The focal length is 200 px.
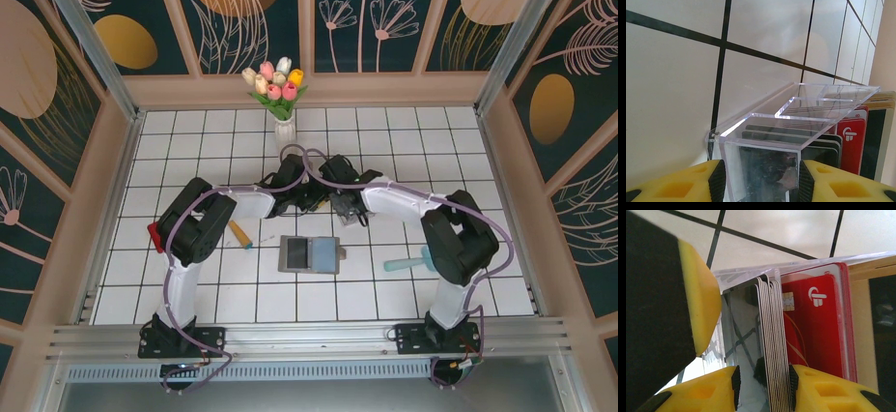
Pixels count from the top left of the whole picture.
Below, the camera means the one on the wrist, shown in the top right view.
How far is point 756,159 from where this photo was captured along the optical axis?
10.0 cm

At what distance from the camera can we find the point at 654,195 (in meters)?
0.06

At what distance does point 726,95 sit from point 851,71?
288 millimetres

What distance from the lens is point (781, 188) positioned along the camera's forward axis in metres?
0.10

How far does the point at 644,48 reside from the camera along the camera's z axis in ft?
0.24

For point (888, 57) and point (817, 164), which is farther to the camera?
point (888, 57)

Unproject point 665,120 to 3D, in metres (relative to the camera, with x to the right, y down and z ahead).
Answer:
(-0.041, 0.008, 0.084)

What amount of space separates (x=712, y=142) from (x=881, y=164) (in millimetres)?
126

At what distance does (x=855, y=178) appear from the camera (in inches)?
2.82

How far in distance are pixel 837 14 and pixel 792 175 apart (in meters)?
0.21

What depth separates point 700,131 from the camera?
10.0 centimetres

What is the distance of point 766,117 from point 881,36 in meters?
0.55

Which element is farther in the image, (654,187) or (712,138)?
(712,138)

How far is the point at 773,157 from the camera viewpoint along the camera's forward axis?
0.10 metres

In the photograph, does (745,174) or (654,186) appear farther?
(745,174)

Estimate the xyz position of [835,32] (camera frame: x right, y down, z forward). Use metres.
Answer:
(0.090, -0.082, 0.235)

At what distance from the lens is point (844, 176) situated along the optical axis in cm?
7.4

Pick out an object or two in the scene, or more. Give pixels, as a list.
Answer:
- clear acrylic upright rack (799, 114)
